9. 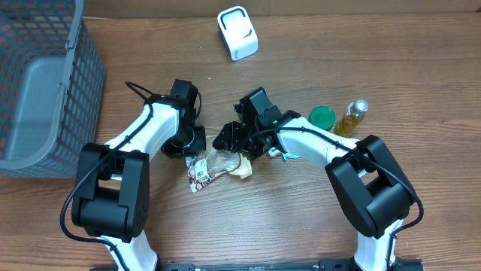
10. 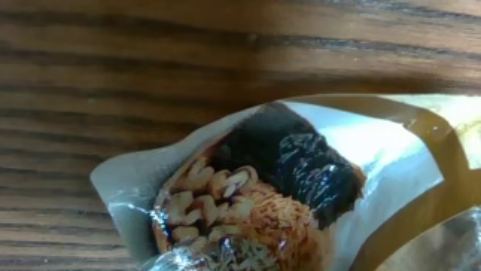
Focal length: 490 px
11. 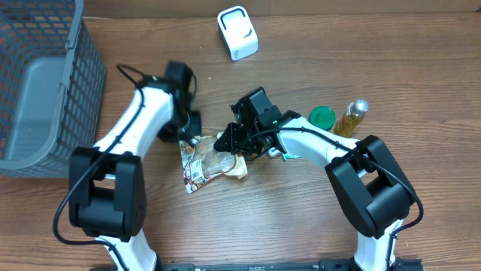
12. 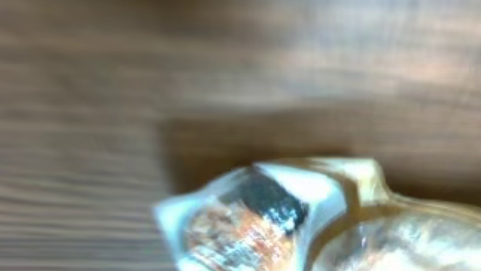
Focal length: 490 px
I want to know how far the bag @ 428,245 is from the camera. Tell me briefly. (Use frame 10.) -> Looks like 8 cm.
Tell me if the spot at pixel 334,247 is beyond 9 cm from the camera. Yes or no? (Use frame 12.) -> Yes.
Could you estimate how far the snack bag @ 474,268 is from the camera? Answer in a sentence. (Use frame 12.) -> The camera is 13 cm from the snack bag @ 474,268.
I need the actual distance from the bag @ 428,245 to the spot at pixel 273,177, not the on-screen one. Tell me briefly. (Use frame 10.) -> About 3 cm.
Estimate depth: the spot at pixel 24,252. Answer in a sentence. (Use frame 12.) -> It's about 16 cm away.
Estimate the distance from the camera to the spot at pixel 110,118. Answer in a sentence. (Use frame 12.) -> I'd estimate 14 cm.
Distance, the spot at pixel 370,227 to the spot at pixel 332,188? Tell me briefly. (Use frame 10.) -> Around 1 cm, point to point.
